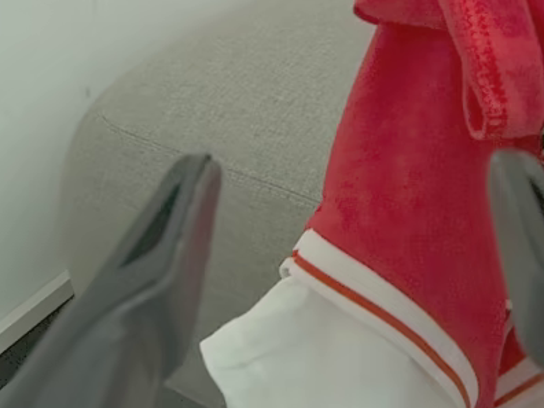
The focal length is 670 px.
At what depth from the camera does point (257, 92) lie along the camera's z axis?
1.801ft

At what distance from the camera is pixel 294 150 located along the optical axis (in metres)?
0.48

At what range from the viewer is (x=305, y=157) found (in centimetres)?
47.6

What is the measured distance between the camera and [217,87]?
56.9 centimetres

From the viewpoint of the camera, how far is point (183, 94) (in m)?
0.57

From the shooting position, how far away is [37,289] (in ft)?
2.35

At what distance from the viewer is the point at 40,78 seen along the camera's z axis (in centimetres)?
62.9
